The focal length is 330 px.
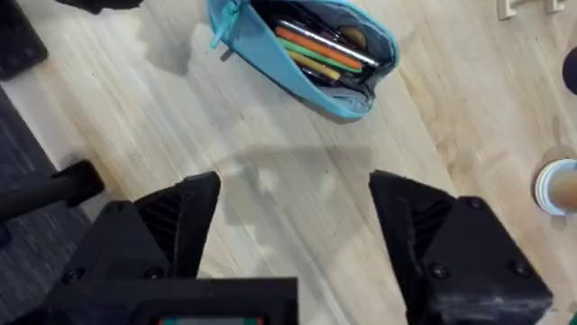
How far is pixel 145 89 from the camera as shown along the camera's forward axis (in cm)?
41.9

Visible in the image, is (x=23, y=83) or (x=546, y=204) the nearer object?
(x=23, y=83)

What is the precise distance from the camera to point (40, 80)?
16.04 inches

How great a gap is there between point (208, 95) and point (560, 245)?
549 mm

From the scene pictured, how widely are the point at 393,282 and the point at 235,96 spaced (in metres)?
0.340

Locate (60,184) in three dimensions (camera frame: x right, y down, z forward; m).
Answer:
(-0.266, 0.031, 0.378)

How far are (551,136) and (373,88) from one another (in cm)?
28.4

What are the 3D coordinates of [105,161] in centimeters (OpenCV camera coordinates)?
(-24.1, 0.4, 42.3)

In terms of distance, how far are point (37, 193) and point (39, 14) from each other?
22.2 centimetres

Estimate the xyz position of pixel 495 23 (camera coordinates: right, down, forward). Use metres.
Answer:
(0.275, -0.183, 0.447)

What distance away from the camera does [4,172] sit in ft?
3.659

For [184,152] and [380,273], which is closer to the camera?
[184,152]

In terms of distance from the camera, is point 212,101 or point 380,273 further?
point 380,273

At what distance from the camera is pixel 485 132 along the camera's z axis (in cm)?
46.0

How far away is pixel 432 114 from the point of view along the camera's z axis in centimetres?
45.2

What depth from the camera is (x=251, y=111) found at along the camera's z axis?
1.417 feet

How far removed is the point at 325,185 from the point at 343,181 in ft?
0.080

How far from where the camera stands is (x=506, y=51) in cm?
45.2

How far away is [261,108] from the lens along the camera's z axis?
43.3cm

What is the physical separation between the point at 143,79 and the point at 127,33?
0.059 m

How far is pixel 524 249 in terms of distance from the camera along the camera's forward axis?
483 millimetres
